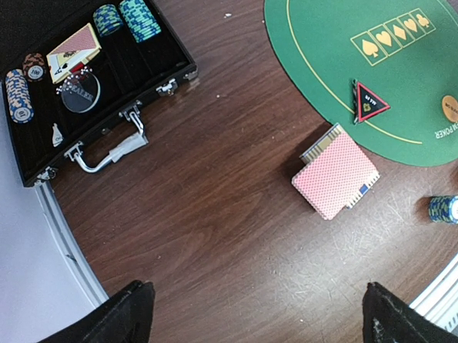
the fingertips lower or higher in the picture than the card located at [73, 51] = lower
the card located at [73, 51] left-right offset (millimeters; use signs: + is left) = 275
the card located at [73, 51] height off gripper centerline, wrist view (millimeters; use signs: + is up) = 122
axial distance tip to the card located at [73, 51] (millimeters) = 280
